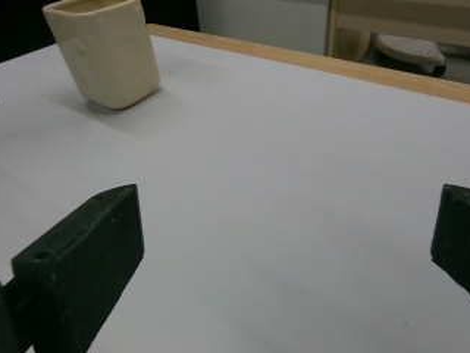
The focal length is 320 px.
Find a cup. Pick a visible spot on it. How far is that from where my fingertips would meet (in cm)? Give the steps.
Where the fingertips would meet: at (283, 194), depth ~ 11.2 cm
Cup: at (105, 52), depth ~ 32.6 cm
Ahead = object depth - fingertip depth = 32.6 - 11.2 = 21.4 cm
Right of the fingertips ~ -16.6 cm
Down from the fingertips ~ -13.4 cm
Total distance = sqrt(ahead**2 + right**2 + down**2) = sqrt(21.4**2 + (-16.6)**2 + (-13.4)**2) = 30.2 cm
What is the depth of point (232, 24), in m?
1.63
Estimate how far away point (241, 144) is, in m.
0.31
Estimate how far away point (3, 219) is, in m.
0.25
